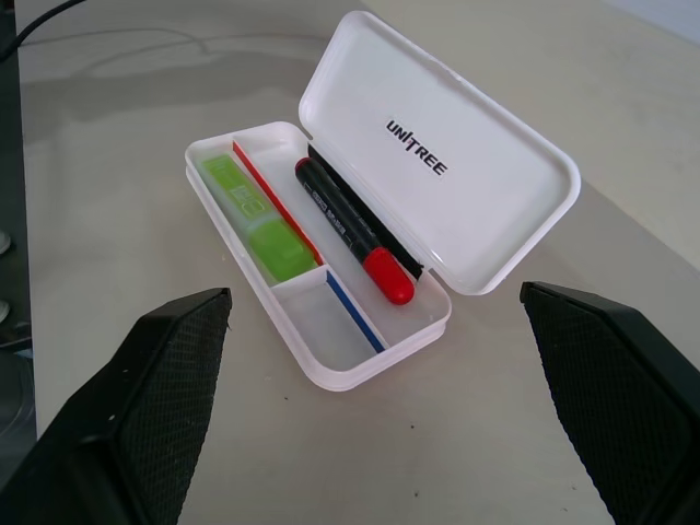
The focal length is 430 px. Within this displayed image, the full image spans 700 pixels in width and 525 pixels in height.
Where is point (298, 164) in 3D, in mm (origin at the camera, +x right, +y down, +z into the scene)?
(-32, -65, 289)

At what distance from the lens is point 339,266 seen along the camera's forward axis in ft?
0.823

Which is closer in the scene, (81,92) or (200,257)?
(200,257)

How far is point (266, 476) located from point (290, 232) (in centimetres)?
13.0

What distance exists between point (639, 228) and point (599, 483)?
0.994 feet

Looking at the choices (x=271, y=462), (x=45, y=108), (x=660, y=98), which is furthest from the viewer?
(x=660, y=98)

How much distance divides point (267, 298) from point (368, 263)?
60 millimetres

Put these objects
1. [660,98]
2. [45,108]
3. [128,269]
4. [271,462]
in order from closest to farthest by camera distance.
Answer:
[271,462] < [128,269] < [45,108] < [660,98]

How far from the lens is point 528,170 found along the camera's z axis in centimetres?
21.4

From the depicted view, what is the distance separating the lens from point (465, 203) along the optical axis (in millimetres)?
237

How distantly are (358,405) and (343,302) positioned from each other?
5.4 centimetres

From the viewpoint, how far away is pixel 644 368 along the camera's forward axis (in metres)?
0.064

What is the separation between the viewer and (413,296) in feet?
0.793

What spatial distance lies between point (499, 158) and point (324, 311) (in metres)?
0.122

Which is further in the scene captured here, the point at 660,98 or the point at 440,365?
the point at 660,98

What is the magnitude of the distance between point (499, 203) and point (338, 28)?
0.560 ft

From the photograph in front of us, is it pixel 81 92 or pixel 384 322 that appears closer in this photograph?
pixel 384 322

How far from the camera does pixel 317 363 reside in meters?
0.197

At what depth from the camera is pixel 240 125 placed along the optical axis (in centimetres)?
34.4

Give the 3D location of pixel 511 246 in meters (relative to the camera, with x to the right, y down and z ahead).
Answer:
(0.085, -0.008, 0.219)

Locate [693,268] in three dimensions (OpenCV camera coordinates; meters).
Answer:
(0.240, 0.005, 0.292)

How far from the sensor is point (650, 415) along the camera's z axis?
0.062 meters

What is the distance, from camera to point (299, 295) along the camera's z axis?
0.763 ft
